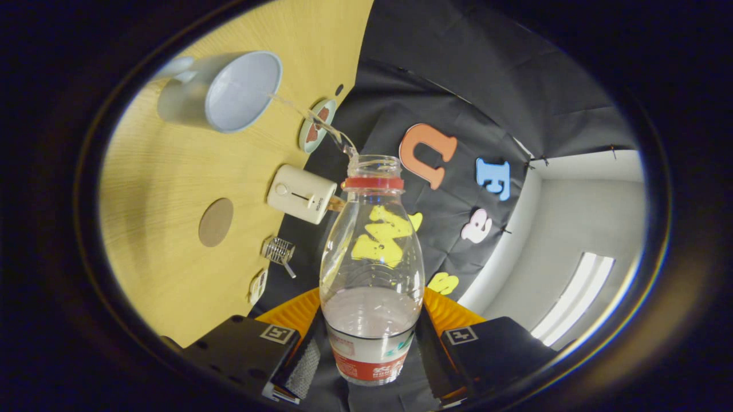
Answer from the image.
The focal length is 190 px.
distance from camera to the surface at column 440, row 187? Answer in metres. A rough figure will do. Estimated at 0.91 metres.
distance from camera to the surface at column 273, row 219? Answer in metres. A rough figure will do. Estimated at 0.55 metres.
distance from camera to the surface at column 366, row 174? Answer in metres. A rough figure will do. Estimated at 0.09 metres.
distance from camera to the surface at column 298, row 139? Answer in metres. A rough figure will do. Estimated at 0.45 metres.
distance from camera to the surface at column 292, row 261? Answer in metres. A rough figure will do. Estimated at 0.80 metres.
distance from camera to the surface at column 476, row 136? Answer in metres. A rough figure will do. Estimated at 0.86 metres.
